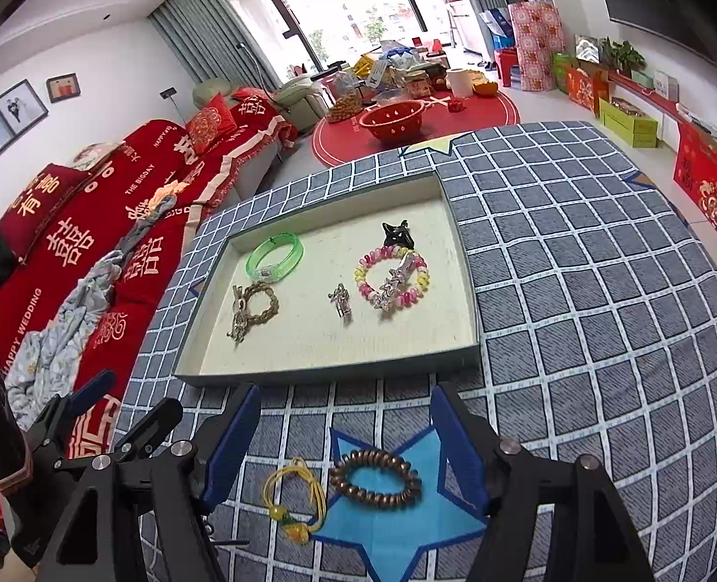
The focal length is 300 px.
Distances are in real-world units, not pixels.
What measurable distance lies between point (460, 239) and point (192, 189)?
1.40m

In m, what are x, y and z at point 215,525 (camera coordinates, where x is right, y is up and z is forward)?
(-0.121, -0.200, 0.175)

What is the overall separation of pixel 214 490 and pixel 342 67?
149.8cm

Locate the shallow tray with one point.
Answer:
(469, 291)

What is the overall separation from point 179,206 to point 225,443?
1.35m

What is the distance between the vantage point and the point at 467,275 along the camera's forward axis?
21.7cm

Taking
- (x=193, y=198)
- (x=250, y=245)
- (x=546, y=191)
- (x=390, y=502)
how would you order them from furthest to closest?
1. (x=193, y=198)
2. (x=250, y=245)
3. (x=546, y=191)
4. (x=390, y=502)

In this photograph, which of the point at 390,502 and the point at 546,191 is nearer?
the point at 390,502

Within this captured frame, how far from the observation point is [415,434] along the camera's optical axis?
181mm

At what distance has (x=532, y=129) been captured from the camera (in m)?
0.35

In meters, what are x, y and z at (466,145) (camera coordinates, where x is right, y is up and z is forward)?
(0.157, 0.213, 0.378)

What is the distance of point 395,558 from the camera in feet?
0.43

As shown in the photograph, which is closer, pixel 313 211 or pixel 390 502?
pixel 390 502

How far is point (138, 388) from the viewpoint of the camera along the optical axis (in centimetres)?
32.9

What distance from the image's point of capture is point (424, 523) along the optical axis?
14.1cm

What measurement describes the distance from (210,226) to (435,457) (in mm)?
558

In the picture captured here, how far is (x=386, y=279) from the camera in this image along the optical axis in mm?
250

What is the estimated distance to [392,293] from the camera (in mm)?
249
